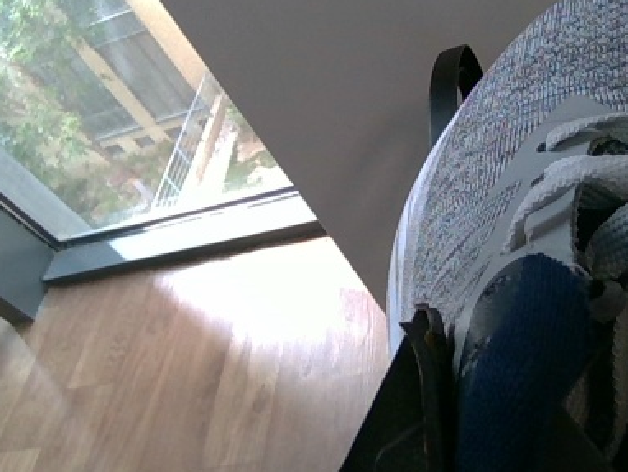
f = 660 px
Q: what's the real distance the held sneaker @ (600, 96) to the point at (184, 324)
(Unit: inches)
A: My estimate is 56.9 in.
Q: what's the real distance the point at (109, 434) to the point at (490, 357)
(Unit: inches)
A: My estimate is 57.1 in.
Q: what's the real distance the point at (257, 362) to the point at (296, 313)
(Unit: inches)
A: My estimate is 4.9 in.
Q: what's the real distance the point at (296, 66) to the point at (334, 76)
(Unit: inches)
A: My estimate is 1.1 in.
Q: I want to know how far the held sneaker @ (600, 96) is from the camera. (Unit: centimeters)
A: I'd say 13.5 cm.
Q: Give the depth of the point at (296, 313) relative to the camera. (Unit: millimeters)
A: Roughly 1383 mm.
